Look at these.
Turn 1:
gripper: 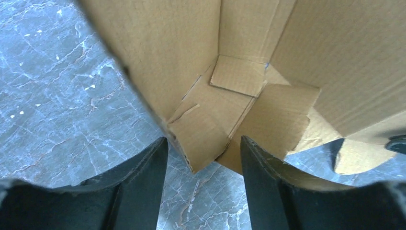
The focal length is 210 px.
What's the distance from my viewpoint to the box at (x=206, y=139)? 6.3 inches
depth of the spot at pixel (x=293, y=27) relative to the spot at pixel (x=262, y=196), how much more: 2.0 inches
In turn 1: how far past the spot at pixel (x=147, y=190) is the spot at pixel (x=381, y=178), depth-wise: 3.6 inches
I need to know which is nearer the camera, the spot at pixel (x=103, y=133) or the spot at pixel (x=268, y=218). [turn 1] The spot at pixel (x=268, y=218)
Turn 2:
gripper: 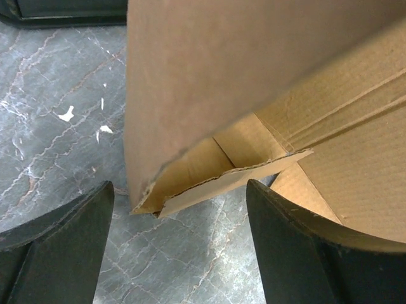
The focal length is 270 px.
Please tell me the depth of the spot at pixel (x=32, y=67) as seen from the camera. 6.5 inches
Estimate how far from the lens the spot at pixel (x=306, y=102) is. 6.2 inches
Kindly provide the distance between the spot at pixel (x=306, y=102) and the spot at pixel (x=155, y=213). 4.3 inches
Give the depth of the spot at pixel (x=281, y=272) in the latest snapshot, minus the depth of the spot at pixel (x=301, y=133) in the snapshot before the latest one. -1.7 inches
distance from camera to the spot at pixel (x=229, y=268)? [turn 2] 6.8 inches
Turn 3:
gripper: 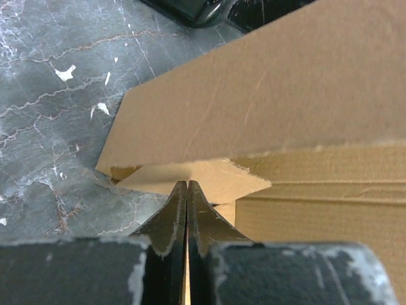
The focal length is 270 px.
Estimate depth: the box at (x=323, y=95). 2.7 inches
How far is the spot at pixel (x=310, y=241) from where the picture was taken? 6.0 inches
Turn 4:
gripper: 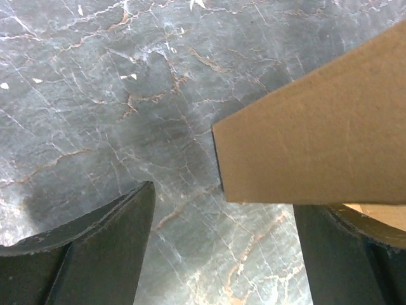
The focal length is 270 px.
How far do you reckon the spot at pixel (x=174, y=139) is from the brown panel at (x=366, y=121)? 4.3 inches
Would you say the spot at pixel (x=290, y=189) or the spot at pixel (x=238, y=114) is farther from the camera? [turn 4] The spot at pixel (x=238, y=114)
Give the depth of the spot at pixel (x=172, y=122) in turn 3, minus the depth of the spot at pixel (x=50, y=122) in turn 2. -2.0 inches
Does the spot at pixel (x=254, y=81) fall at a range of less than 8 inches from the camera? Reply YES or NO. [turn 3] YES
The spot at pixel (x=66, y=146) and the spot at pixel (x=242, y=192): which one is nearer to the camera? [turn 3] The spot at pixel (x=66, y=146)
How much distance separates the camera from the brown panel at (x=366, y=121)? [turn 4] 3.2 inches
